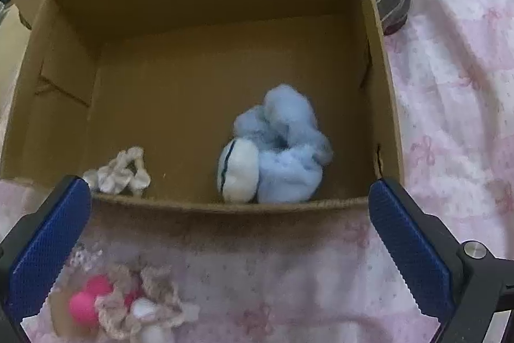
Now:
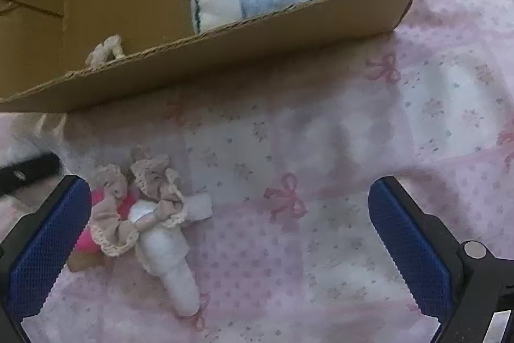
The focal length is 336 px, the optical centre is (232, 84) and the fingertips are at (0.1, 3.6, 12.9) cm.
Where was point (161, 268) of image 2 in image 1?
out of view
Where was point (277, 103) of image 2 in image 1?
[269, 246]
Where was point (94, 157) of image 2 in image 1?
[103, 246]
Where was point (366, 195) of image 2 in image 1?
[324, 327]
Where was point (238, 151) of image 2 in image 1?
[229, 277]
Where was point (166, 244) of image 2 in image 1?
[160, 337]
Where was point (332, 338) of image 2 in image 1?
out of view
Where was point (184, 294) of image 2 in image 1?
out of view
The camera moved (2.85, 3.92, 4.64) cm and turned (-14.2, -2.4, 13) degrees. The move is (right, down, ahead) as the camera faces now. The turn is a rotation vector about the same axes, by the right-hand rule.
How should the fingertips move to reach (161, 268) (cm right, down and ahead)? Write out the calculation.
In image 1: out of view, so can't triangulate
Depth by eye: about 15.7 cm
Right of the camera: about -3.8 cm
Down from the camera: about 9.8 cm
From the fingertips = (right, down, depth) - fingertips = (-3.8, 9.8, 15.7) - (0.1, 3.6, 12.9) = (-3.9, 6.2, 2.8) cm
Would the fingertips close on that exact spot? no
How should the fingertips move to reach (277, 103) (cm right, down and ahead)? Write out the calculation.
In image 1: (269, 246)
Lens distortion: too large to triangulate
Depth by eye: about 19.1 cm
Right of the camera = (x - centre x) * depth / focal length = (277 - 232) * 19.1 / 336 = 2.6 cm
Down from the camera = (y - centre y) * depth / focal length = (103 - 84) * 19.1 / 336 = 1.1 cm
From the fingertips = (right, down, depth) - fingertips = (2.6, 1.1, 19.1) - (0.1, 3.6, 12.9) = (2.5, -2.5, 6.2) cm
Would the fingertips close on that exact spot? no
